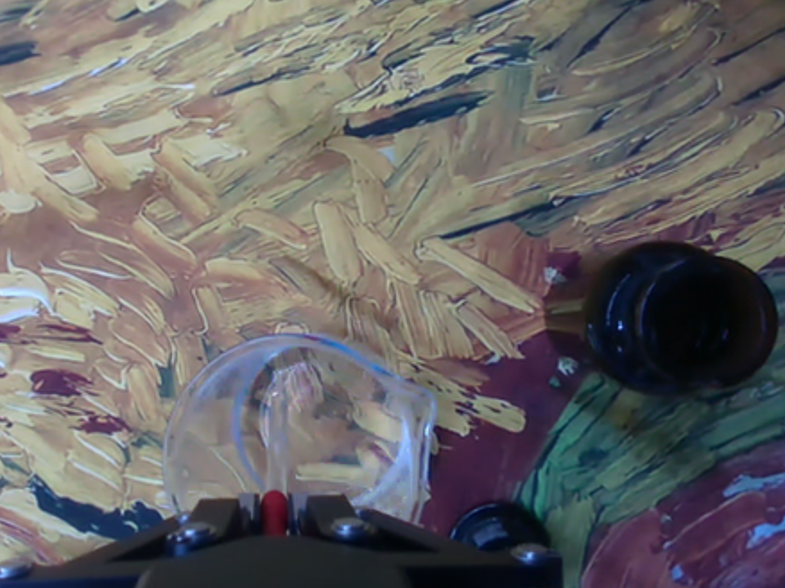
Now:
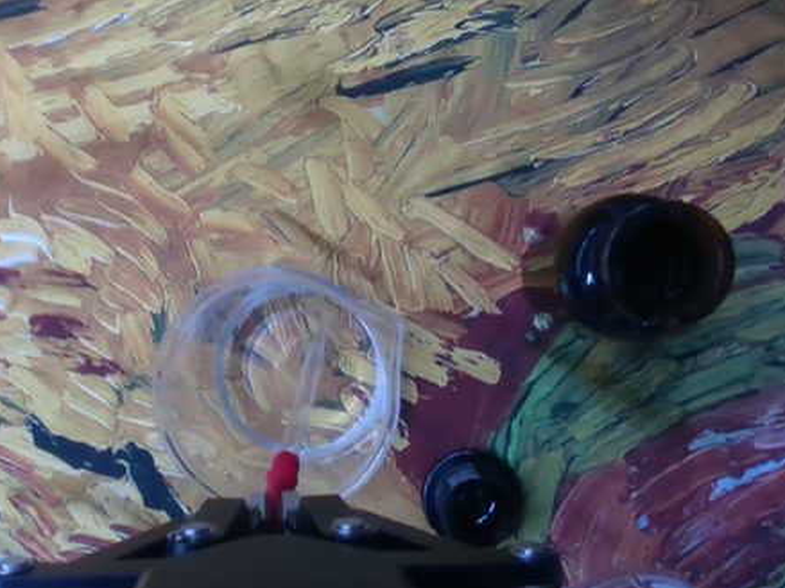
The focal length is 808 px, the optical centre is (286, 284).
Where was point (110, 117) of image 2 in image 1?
[110, 166]
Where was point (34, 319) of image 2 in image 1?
[36, 376]
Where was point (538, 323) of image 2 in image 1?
[563, 367]
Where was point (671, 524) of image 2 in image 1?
[707, 574]
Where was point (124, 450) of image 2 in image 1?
[132, 511]
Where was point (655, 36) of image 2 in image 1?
[676, 65]
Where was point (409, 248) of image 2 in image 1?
[425, 292]
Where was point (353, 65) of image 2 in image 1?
[361, 104]
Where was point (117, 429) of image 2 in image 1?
[124, 489]
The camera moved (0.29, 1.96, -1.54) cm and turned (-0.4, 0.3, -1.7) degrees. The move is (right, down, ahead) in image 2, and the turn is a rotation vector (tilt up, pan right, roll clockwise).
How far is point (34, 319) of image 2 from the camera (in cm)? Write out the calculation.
Same point in image 1: (36, 376)
Lens distortion: small
Without the rotation = (36, 376) rotated by (0.4, -0.3, 1.7) degrees = (29, 363)
Shift in y = 363 - 319 = 44 px
Pixels from centre = 363 - 284 = 79 px
Depth = (focal length * move down - pixels from centre * move ahead) / shift = (808 * 1.96 - 79 * (-1.54)) / 44 = (1583.68 - (-121.66)) / 44 = 1705.34 / 44 = 38.8 cm
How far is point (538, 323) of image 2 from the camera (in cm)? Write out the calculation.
Same point in image 1: (563, 367)
Lens distortion: small
Without the rotation = (563, 367) rotated by (0.4, -0.3, 1.7) degrees = (556, 369)
Shift in y = 369 - 323 = 46 px
Pixels from centre = 369 - 284 = 85 px
Depth = (focal length * move down - pixels from centre * move ahead) / shift = (808 * 1.96 - 85 * (-1.54)) / 46 = (1583.68 - (-130.9)) / 46 = 1714.58 / 46 = 37.3 cm
